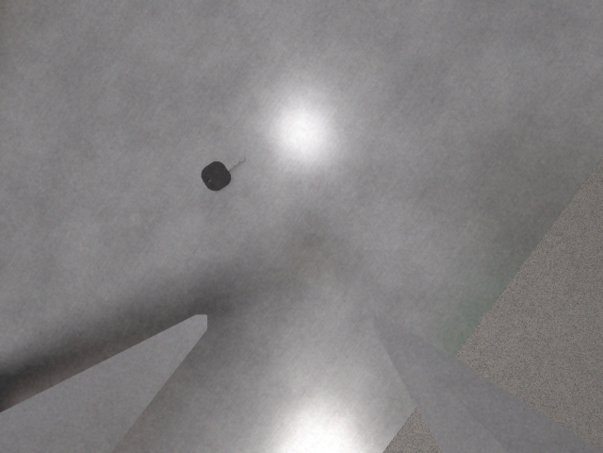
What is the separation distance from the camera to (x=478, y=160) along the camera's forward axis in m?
0.21

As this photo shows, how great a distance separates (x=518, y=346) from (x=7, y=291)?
5.090 feet

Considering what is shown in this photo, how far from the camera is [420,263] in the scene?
0.21 meters

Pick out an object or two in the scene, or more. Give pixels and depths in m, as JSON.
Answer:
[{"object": "key", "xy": [219, 174], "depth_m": 0.217}]

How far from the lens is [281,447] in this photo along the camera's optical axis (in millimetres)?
215

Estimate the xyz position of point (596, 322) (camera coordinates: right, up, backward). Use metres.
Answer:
(1.291, -0.418, -0.985)

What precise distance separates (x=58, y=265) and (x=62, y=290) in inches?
0.98

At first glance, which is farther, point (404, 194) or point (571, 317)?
point (571, 317)

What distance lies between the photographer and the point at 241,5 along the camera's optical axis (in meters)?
0.22

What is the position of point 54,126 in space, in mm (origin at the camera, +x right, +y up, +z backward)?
(-251, 101, -228)

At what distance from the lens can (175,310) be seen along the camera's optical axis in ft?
0.72

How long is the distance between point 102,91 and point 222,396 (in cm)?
32.5

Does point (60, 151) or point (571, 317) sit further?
point (571, 317)

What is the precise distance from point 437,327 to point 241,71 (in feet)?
1.00

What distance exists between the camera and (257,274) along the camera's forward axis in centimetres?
21.7

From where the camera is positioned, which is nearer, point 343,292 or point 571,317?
point 343,292

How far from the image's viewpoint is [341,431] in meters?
0.21

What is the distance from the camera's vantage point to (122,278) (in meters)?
0.22
